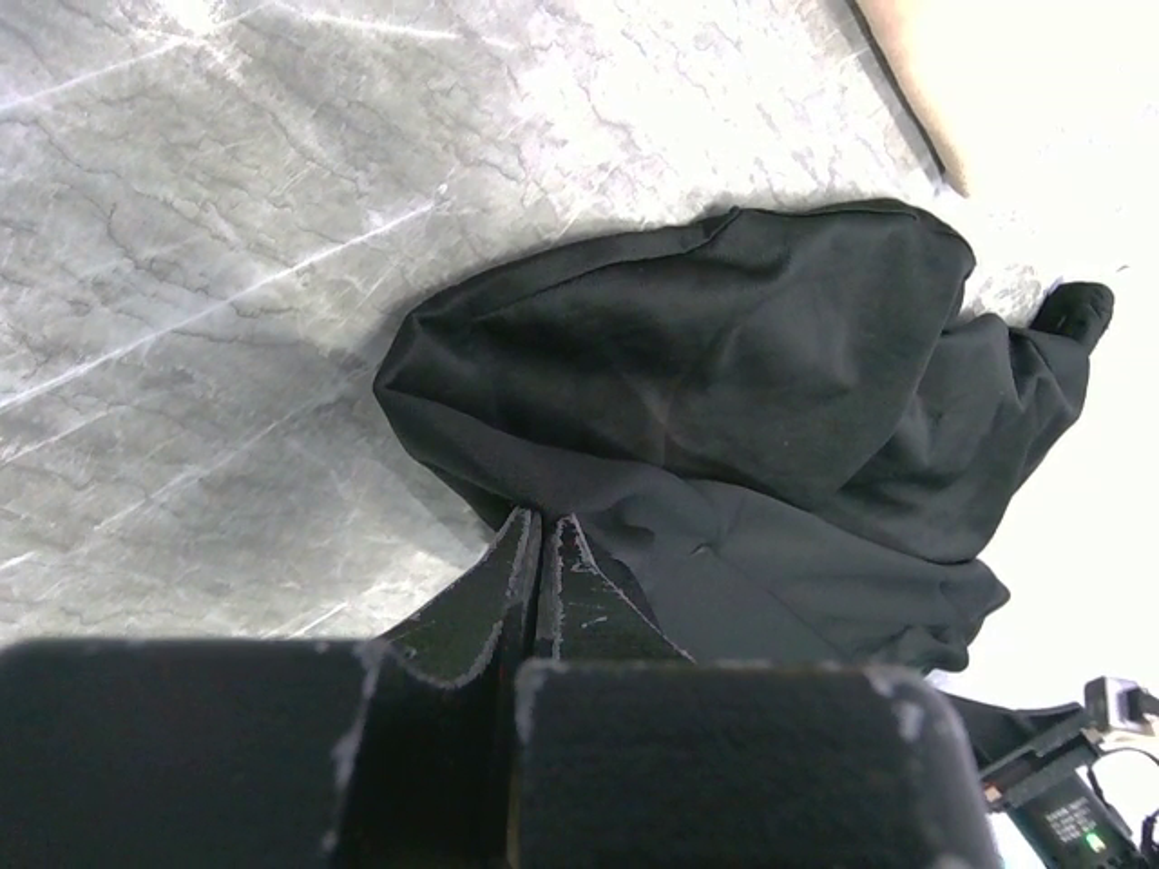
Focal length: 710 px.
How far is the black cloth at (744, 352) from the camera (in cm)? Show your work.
Actual span ~ 17.2 cm
Edge pixels: (648, 600), (798, 214)
Apparent span = sqrt((798 - 648)**2 + (600 - 214)**2) = 414 px
Distance from the camera = focal length * actual span / apparent span = 710 * 17.2 / 414 = 29.5 cm
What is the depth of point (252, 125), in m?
0.15
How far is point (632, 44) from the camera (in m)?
0.20
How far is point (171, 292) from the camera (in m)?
0.16
